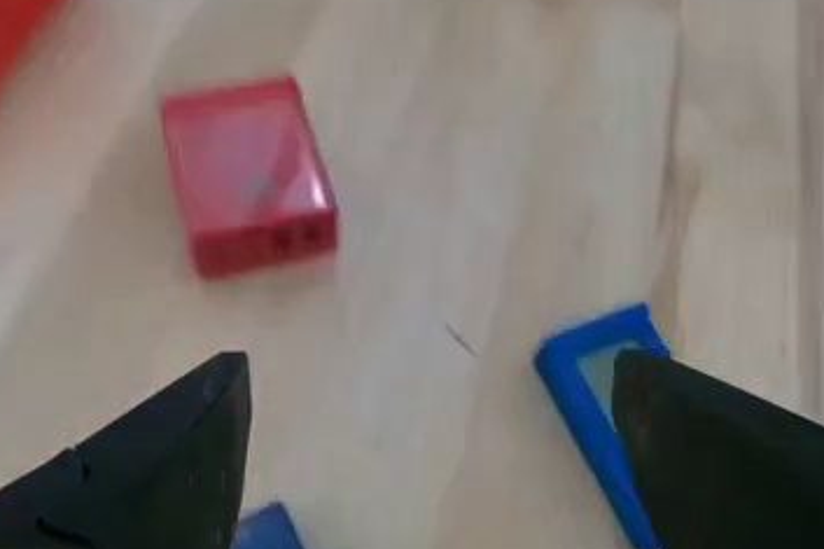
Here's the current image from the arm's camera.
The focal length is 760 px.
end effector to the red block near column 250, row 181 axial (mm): 122
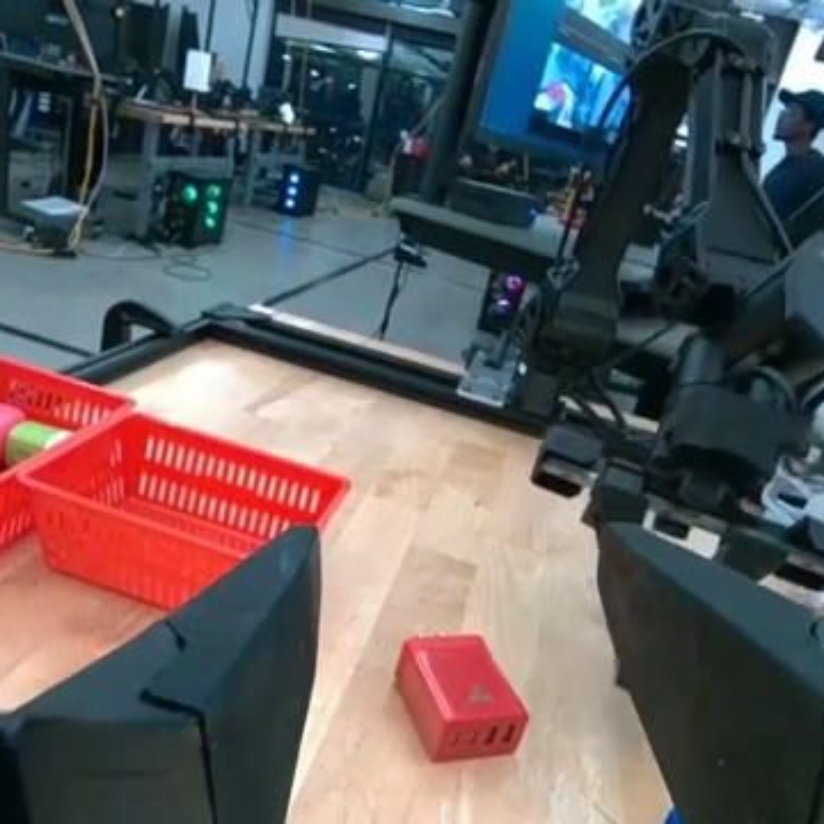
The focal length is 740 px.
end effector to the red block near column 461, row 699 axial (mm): 181
